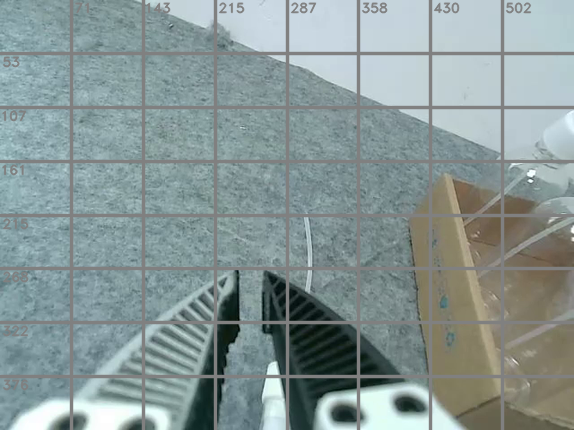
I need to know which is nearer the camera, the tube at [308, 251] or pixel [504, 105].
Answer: tube at [308, 251]
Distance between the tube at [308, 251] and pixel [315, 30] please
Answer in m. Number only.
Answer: 0.274
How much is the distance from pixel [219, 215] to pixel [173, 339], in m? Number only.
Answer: 0.188
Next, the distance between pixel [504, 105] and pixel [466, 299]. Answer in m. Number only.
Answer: 0.296
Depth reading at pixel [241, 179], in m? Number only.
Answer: 0.315
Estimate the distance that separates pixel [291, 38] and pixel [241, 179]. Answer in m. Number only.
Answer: 0.226
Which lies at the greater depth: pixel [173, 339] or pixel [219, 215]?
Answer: pixel [219, 215]
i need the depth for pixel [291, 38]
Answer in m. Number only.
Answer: 0.455
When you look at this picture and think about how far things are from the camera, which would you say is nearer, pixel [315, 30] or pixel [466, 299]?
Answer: pixel [466, 299]
